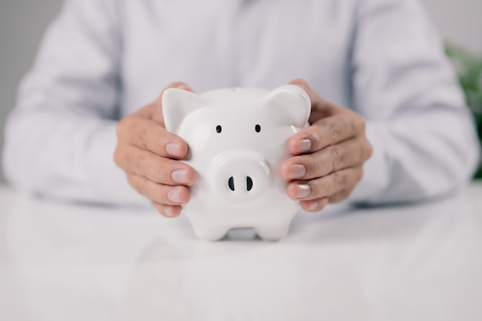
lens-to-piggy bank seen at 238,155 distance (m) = 0.623
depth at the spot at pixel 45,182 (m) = 0.905
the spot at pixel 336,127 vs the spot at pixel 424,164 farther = spot at pixel 424,164
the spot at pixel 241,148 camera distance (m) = 0.628
